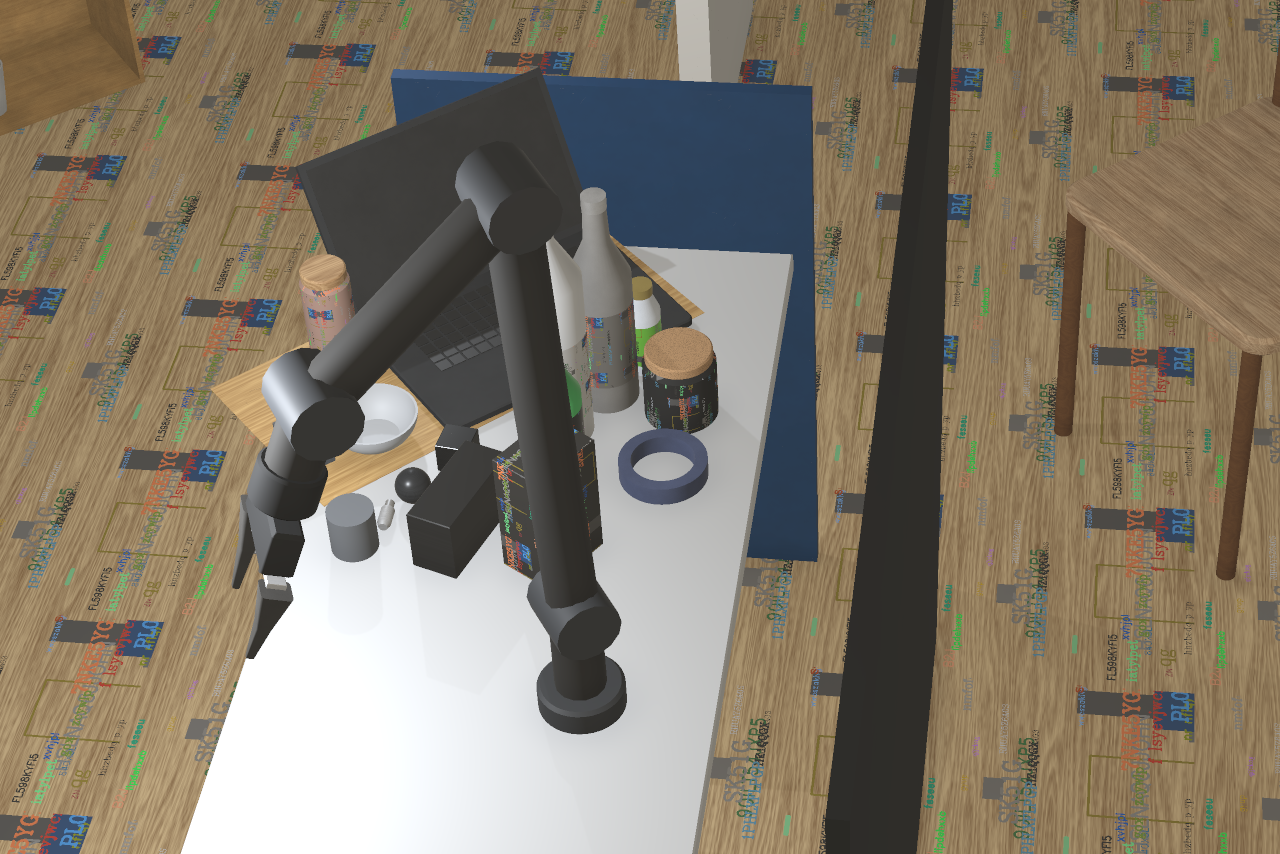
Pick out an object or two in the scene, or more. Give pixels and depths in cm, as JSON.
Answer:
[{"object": "bottle", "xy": [607, 309], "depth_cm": 334.0}]

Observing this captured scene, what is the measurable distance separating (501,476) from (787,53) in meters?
2.211

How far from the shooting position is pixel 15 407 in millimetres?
4581

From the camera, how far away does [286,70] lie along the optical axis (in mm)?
5247

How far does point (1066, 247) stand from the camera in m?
4.167

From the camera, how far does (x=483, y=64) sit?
522.8cm

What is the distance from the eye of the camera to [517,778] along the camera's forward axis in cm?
302.3

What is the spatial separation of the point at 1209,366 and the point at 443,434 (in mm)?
1603

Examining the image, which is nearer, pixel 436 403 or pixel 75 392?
pixel 436 403

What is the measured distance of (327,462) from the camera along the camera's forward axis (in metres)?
3.404

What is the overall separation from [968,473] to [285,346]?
1138mm

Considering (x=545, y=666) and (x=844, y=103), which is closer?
(x=545, y=666)

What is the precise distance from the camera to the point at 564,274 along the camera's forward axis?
3248mm

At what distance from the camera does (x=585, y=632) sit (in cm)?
297.0

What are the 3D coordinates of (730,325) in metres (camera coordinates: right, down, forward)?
(0.113, -0.126, 3.558)

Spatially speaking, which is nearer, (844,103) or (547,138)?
(547,138)

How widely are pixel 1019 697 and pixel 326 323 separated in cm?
117.0

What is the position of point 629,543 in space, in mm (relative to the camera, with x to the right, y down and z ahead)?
(-12, 134, 3279)
